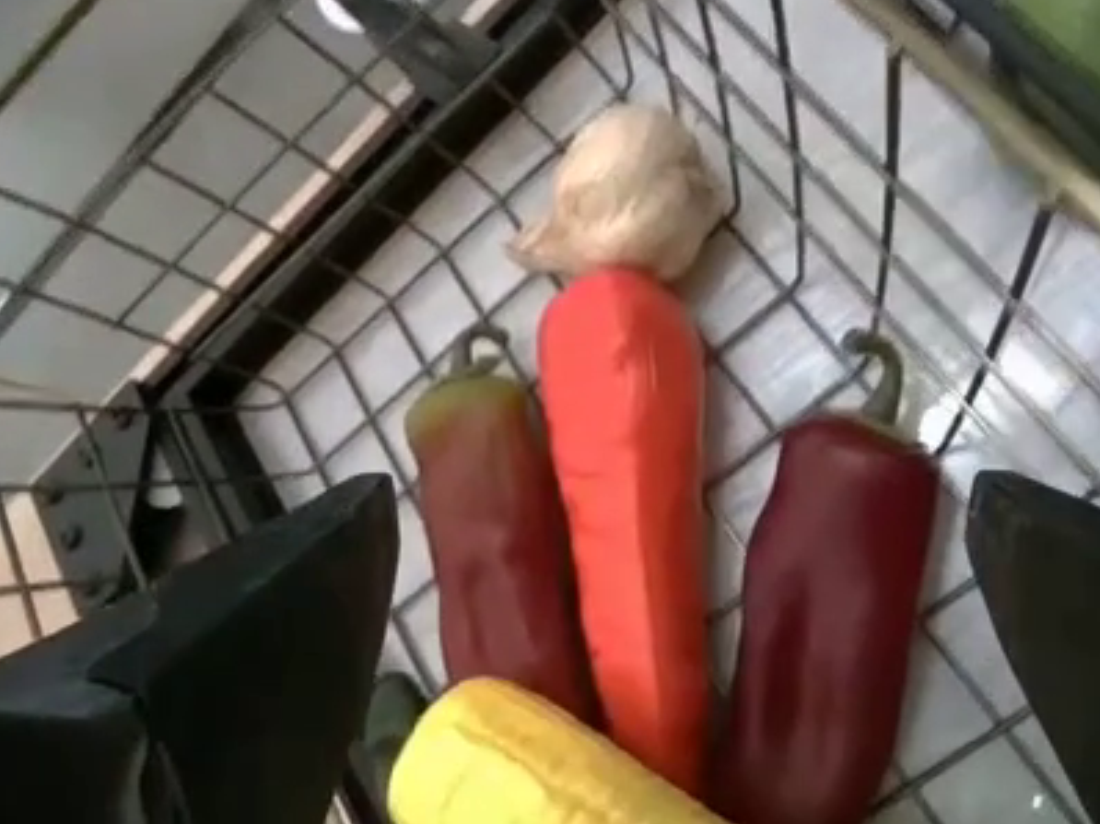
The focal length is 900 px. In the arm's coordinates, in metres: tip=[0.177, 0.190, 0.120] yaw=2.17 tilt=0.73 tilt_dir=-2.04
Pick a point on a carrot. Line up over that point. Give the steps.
Carrot: at (626, 507)
Going straight down, the gripper lands at: (826, 562)
Gap right in the picture ≈ -0.045 m
Gap up in the picture ≈ 0.014 m
Picture right, in the arm's axes = (cos(yaw), sin(yaw)) = (cos(2.17), sin(2.17)) = (-0.564, 0.826)
Picture up, in the arm's axes = (-sin(yaw), cos(yaw)) = (-0.826, -0.564)
Move = gap right × picture right + gap up × picture up = -0.045 × (-0.564, 0.826) + 0.014 × (-0.826, -0.564) = (0.014, -0.045) m
Goal = tip + move = (0.177, 0.190) + (0.014, -0.045) = (0.191, 0.145) m
Length of the move = √(0.014² + (-0.045)²) = 0.047 m
Already lined up (within 0.02 m)? 0.047 ≥ 0.02, so no
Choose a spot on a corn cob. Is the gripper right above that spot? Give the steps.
Corn cob: at (540, 770)
Going straight down, the gripper lands at: (826, 562)
Gap right in the picture ≈ -0.055 m
Gap up in the picture ≈ -0.042 m
Picture right, in the arm's axes = (cos(yaw), sin(yaw)) = (cos(2.17), sin(2.17)) = (-0.564, 0.826)
Picture up, in the arm's axes = (-sin(yaw), cos(yaw)) = (-0.826, -0.564)
Move = gap right × picture right + gap up × picture up = -0.055 × (-0.564, 0.826) + (-0.042) × (-0.826, -0.564) = (0.066, -0.022) m
Goal = tip + move = (0.177, 0.190) + (0.066, -0.022) = (0.243, 0.168) m
Length of the move = √(0.066² + (-0.022)²) = 0.070 m
Lined up (within 0.02 m)? 0.070 ≥ 0.02, so no
